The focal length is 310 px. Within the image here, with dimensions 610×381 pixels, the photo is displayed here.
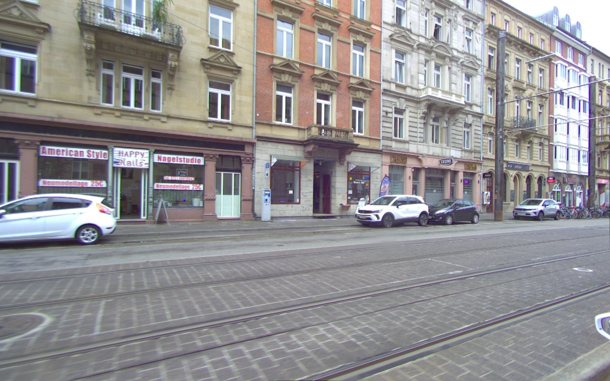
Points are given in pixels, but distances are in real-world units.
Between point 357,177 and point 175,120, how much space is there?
41.4ft

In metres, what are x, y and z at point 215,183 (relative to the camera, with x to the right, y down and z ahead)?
(-4.69, -0.47, 16.06)

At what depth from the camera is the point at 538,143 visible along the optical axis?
3263 centimetres

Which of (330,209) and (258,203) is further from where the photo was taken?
(330,209)

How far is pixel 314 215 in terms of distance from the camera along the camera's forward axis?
18536 mm

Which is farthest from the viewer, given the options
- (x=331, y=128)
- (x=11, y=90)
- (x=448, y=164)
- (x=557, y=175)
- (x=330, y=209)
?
(x=557, y=175)

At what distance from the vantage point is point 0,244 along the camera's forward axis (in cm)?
863

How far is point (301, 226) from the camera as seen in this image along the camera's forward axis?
1436 centimetres

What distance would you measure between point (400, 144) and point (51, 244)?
19.8 m

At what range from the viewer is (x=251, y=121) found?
55.0 ft

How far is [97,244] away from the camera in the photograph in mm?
8997

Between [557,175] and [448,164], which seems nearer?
[448,164]

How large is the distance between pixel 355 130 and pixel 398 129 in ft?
14.3

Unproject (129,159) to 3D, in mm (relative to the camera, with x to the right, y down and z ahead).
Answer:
(-7860, -1407, 13825)

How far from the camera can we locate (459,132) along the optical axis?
2557 cm

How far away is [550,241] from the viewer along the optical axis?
31.9 feet

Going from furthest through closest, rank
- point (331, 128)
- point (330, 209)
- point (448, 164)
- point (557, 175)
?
point (557, 175) > point (448, 164) > point (330, 209) > point (331, 128)

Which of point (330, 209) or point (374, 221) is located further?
point (330, 209)

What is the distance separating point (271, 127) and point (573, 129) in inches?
1449

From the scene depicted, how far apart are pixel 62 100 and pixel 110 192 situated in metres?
3.94

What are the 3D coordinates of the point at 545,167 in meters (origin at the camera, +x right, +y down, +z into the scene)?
(25.00, -2.60, 32.85)

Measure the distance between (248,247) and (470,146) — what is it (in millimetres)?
24012

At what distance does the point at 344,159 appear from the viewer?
64.3ft
